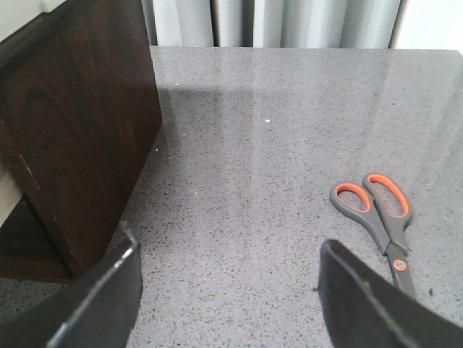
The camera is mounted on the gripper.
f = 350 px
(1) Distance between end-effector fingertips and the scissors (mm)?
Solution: 288
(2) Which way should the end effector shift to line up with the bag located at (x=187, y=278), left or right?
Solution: not found
